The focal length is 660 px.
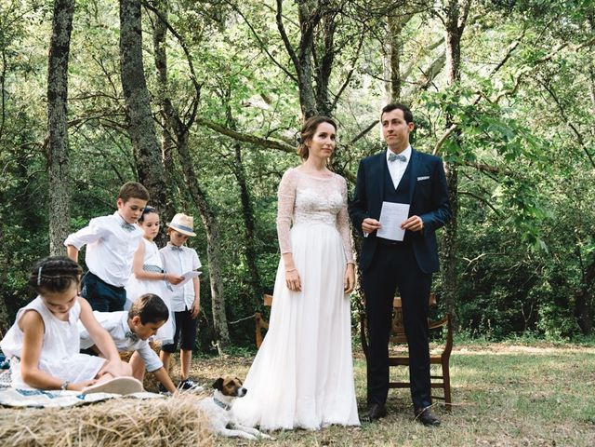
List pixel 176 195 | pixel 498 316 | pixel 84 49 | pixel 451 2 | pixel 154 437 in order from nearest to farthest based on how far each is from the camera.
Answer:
pixel 154 437 → pixel 451 2 → pixel 84 49 → pixel 176 195 → pixel 498 316

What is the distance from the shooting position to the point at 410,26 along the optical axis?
56.4 ft

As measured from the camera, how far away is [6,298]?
2025 centimetres

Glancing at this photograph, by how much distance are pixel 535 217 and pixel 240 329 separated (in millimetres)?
13602

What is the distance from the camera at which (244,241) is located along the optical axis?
69.8ft

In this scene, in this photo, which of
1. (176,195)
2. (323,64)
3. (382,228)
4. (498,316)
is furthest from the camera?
(498,316)

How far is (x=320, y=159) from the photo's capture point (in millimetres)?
5312

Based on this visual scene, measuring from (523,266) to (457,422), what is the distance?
16.7m

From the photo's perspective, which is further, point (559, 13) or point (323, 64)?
point (323, 64)

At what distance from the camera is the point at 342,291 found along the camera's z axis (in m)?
5.29

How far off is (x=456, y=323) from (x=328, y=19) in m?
9.62

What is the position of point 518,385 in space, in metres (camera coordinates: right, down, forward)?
(2.47, 1.80, 7.36)

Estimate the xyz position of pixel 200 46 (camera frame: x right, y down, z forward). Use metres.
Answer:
(-1.86, -3.39, 12.61)

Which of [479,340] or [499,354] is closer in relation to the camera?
[499,354]

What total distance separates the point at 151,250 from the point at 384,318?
2480mm

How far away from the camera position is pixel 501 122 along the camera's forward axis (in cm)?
930

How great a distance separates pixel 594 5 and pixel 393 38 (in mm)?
4022

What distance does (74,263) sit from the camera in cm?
368

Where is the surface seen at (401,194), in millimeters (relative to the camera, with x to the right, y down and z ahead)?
(818, -231, 5203)

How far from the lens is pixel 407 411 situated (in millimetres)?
5516

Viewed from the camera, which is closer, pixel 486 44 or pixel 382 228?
pixel 382 228

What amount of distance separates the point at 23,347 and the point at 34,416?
760 millimetres

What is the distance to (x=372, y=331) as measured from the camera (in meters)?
5.31
